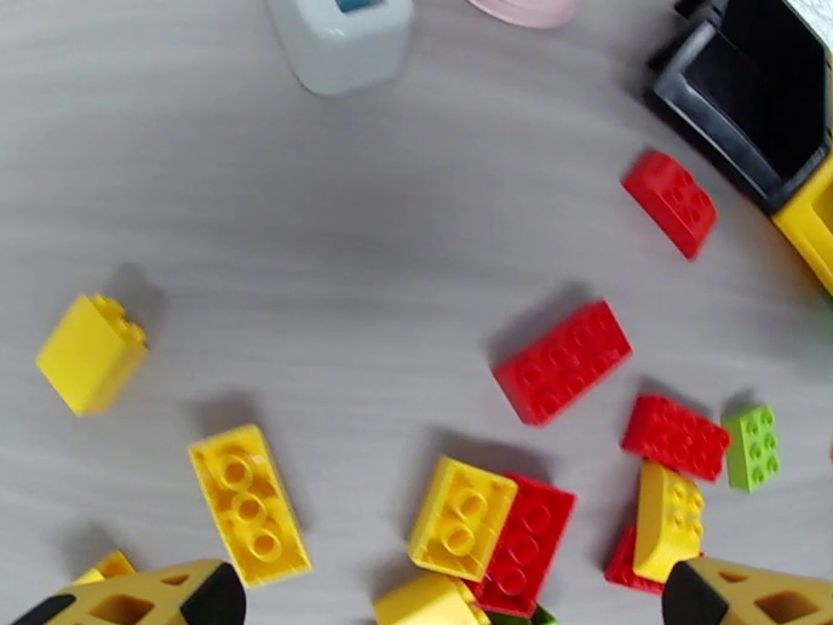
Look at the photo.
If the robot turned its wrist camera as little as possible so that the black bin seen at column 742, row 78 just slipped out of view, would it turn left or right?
Left

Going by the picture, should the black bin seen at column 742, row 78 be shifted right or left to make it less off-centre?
Left

